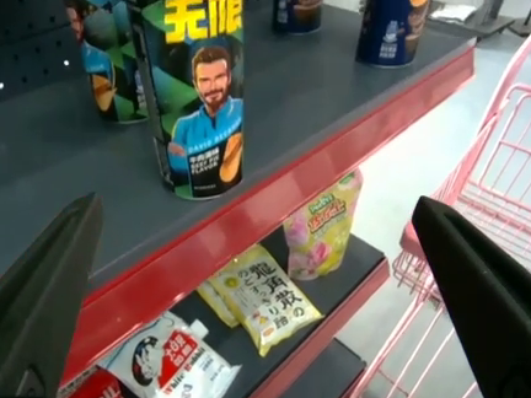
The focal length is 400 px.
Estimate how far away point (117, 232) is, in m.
0.284
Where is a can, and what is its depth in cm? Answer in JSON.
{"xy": [186, 28], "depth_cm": 22.2}
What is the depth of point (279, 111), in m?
0.388
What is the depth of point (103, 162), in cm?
35.0
